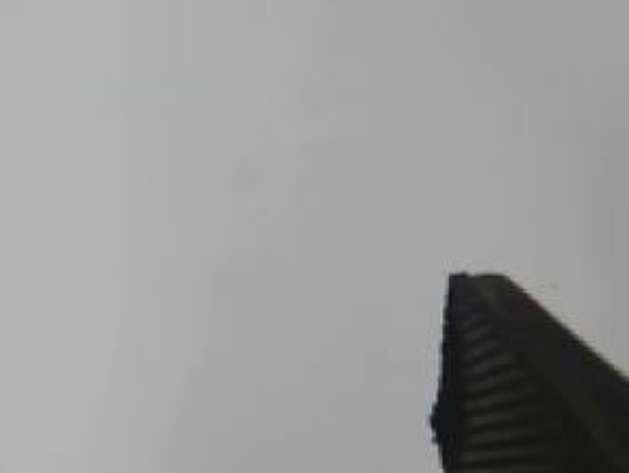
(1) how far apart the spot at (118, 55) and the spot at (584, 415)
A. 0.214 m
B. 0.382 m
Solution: B.
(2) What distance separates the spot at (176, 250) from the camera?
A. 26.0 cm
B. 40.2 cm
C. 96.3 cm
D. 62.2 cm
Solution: B.
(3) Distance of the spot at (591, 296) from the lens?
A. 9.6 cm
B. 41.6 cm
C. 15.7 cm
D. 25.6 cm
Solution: B.
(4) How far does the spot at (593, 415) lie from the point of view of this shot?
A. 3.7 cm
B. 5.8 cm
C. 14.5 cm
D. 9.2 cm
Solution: D.
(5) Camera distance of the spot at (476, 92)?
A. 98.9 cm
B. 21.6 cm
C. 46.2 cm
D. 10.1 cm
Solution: C.
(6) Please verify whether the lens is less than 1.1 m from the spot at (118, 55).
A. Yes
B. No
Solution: A.
